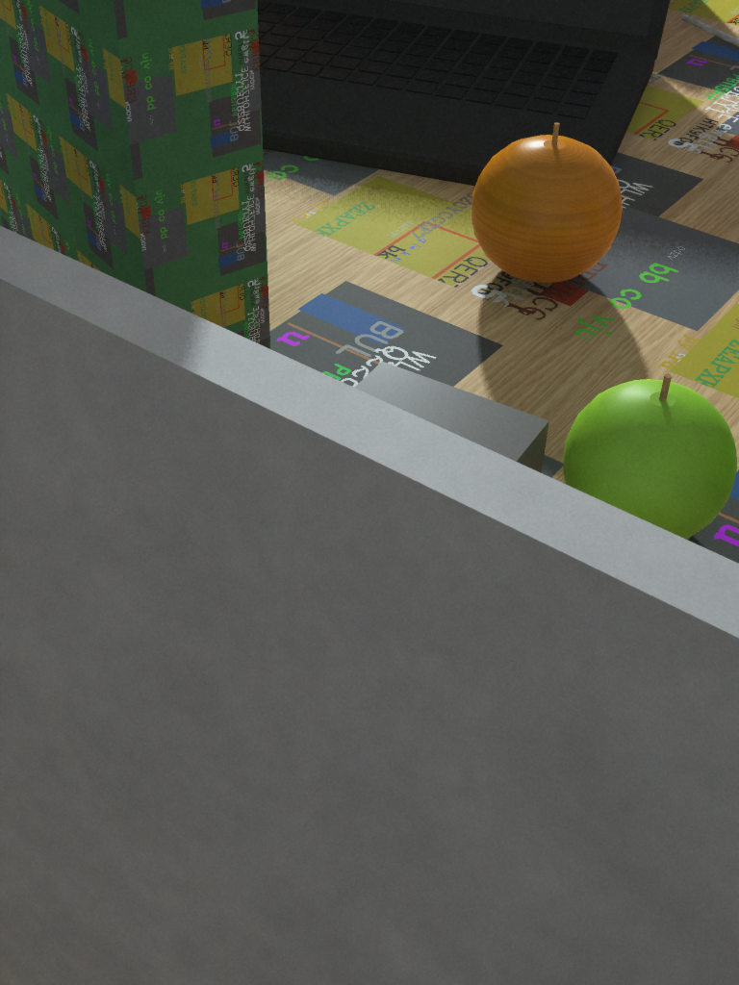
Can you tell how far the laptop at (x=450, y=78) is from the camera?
~75.5 centimeters
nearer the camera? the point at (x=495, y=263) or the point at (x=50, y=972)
the point at (x=495, y=263)
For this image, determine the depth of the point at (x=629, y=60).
~78.7 centimeters
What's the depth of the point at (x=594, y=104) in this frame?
~73.2 centimeters
